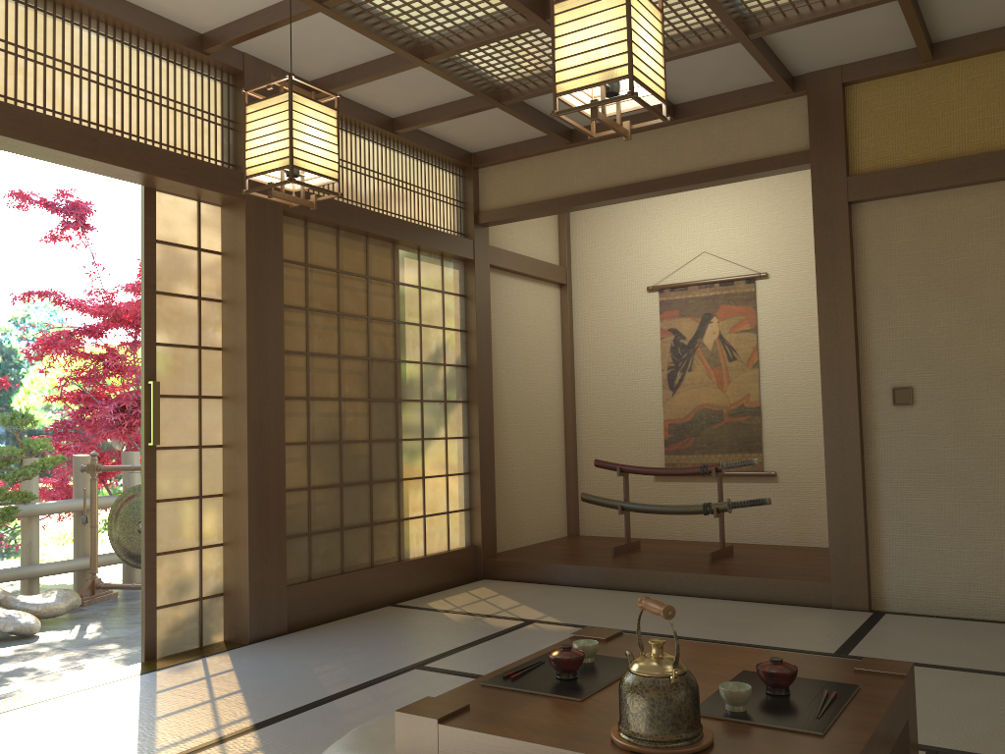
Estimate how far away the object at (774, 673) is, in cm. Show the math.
Endpoints: (756, 669), (798, 669)
Actual size ≈ 10.4 cm
Size in pixels = 798 − 756 = 42 px
Focal length ≈ 870 px
Distance = focal length × actual size / size in pixels = 870 × 10.4 / 42 = 215.4 cm
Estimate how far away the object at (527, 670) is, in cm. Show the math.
Endpoints: (509, 678), (543, 659)
Actual size ≈ 10.8 cm
Size in pixels = √((543 − 509)² + (678 − 659)²) = 39 px
Distance = focal length × actual size / size in pixels = 870 × 10.8 / 39 = 240.9 cm
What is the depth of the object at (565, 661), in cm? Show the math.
Endpoints: (547, 658), (584, 658)
Actual size ≈ 9.8 cm
Size in pixels = 584 − 547 = 37 px
Distance = focal length × actual size / size in pixels = 870 × 9.8 / 37 = 230.4 cm
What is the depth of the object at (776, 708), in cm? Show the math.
Endpoints: (701, 714), (859, 686)
Actual size ≈ 38.9 cm
Size in pixels = √((859 − 701)² + (714 − 686)²) = 160 px
Distance = focal length × actual size / size in pixels = 870 × 38.9 / 160 = 211.5 cm
